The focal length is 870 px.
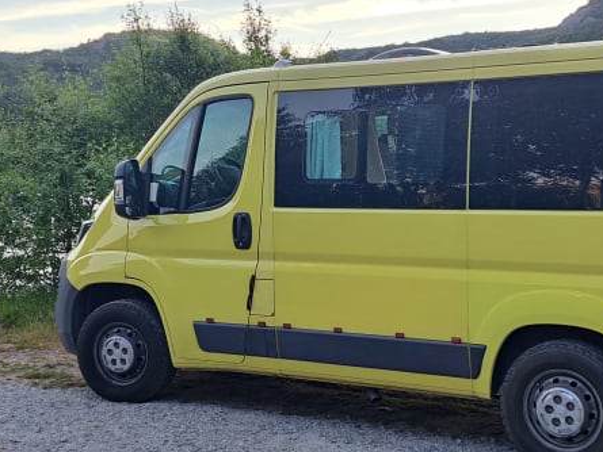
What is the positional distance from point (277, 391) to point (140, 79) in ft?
37.2

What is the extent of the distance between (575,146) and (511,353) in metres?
1.33

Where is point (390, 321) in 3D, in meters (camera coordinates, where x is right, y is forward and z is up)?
(0.58, 5.59, -0.62)

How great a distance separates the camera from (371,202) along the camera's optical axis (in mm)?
5654

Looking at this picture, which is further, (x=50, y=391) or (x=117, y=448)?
(x=50, y=391)

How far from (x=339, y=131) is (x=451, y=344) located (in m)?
1.61

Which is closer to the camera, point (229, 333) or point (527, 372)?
point (527, 372)

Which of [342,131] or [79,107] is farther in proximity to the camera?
[79,107]

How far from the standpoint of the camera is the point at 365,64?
574 cm

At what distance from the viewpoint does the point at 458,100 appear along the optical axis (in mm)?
5375

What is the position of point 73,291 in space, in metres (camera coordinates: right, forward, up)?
(-1.81, 7.10, -0.53)

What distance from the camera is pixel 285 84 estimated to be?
615 cm

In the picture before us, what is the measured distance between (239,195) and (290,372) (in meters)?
1.31

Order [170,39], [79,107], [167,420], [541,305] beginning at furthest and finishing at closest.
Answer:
1. [170,39]
2. [79,107]
3. [167,420]
4. [541,305]

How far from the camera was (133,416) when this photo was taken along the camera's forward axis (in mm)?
6481

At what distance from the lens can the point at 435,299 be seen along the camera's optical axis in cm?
541

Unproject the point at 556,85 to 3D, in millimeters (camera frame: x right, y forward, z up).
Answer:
(1487, 5002, 821)

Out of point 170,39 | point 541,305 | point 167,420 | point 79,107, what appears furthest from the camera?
point 170,39

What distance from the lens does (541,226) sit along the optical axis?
196 inches

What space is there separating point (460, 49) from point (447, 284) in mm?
1543

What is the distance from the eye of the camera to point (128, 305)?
22.4 feet

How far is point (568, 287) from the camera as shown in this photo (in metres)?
4.90

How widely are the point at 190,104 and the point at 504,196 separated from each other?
2.59 metres
